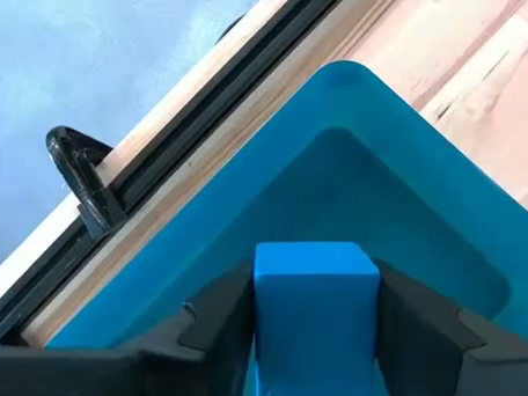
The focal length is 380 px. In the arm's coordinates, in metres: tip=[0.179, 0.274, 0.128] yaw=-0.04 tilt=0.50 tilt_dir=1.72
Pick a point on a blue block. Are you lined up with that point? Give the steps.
Blue block: pixel (315, 303)
Going straight down, the gripper lands at: (315, 277)
Error right in the picture: about 0.000 m
Error up in the picture: about -0.006 m
Picture right, in the arm's axes = (cos(yaw), sin(yaw)) = (cos(-0.04), sin(-0.04)) = (0.999, -0.040)
Picture up, in the arm's axes = (-sin(yaw), cos(yaw)) = (0.040, 0.999)
Move = error right * picture right + error up * picture up = 0.000 * (0.999, -0.040) + (-0.006) * (0.040, 0.999) = (0.000, -0.006) m
Target = tip + move = (0.179, 0.274) + (0.000, -0.006) = (0.179, 0.268) m
Distance to move = sqrt(0.000^2 + (-0.006)^2) = 0.006 m
Lined up (within 0.02 m)? 0.006 < 0.02, so yes
